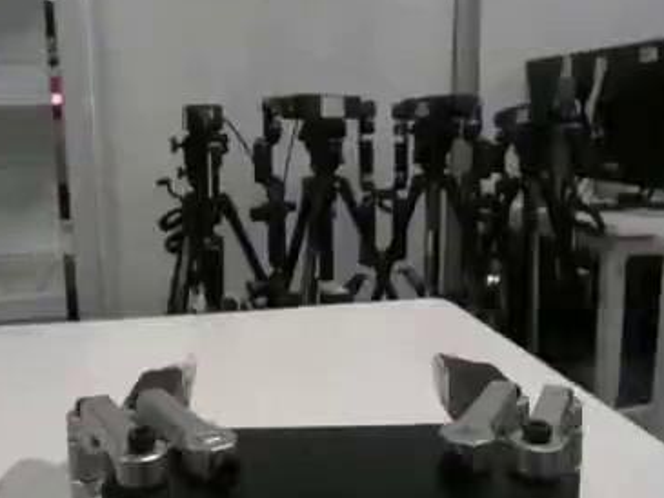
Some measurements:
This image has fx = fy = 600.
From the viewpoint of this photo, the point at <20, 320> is 103 cm away.
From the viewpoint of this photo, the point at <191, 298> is 120 cm away.
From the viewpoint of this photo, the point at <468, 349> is 59 cm away.
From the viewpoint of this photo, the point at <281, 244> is 127 cm away.
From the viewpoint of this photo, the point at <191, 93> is 161 cm away.
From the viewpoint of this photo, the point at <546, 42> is 192 cm away.
